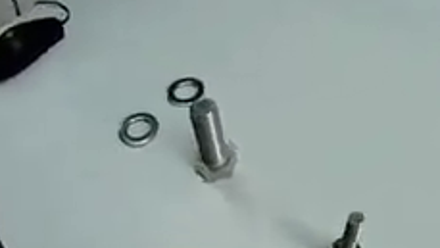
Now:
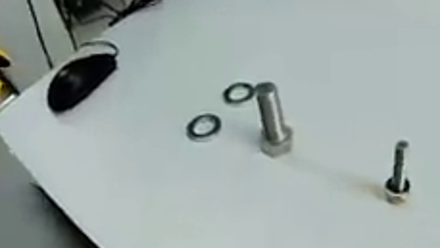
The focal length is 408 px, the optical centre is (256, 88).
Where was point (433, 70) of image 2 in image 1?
[417, 98]
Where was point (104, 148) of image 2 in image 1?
[31, 136]
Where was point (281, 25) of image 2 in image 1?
[252, 11]
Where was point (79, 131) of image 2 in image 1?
[11, 109]
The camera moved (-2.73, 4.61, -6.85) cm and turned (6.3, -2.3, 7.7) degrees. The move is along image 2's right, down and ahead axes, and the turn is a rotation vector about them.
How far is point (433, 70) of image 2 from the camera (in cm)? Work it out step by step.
Match in image 1: (417, 98)
Lens distortion: too large to triangulate
Depth by eye ≈ 41.3 cm
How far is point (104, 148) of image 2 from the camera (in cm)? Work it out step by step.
Match in image 1: (31, 136)
Lens distortion: too large to triangulate
Depth by eye ≈ 41.3 cm
